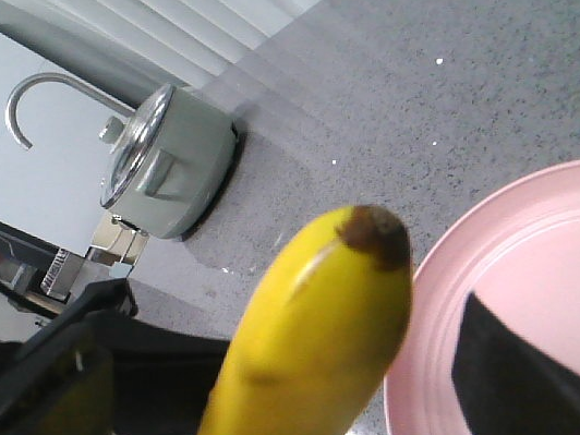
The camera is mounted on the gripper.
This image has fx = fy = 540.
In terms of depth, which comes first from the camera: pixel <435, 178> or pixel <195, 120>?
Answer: Pixel <435, 178>.
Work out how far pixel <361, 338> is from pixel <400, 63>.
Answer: 49.3 cm.
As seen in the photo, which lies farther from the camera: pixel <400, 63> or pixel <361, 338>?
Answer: Pixel <400, 63>.
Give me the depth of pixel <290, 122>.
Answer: 74.4 cm.
